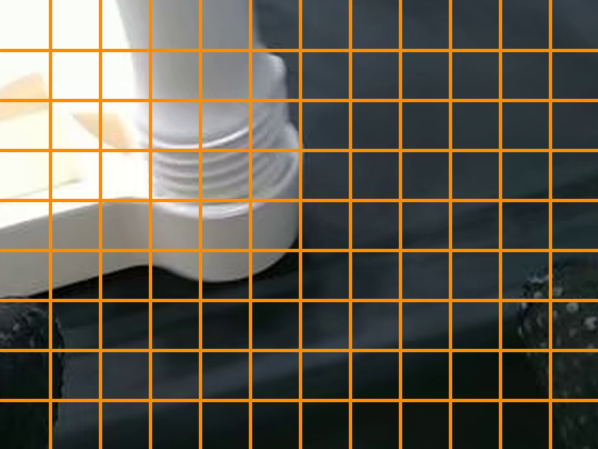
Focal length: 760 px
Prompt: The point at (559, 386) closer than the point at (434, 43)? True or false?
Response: true

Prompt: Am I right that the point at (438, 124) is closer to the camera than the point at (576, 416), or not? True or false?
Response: false

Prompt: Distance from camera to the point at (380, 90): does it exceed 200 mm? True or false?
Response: true

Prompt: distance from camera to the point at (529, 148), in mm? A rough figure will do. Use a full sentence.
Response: In this image, the depth of the point at (529, 148) is roughly 320 mm.

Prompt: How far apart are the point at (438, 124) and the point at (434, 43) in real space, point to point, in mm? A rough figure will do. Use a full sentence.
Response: The straight-line distance between the point at (438, 124) and the point at (434, 43) is 62 mm.

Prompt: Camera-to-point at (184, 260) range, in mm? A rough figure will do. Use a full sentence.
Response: In this image, the depth of the point at (184, 260) is roughly 271 mm.

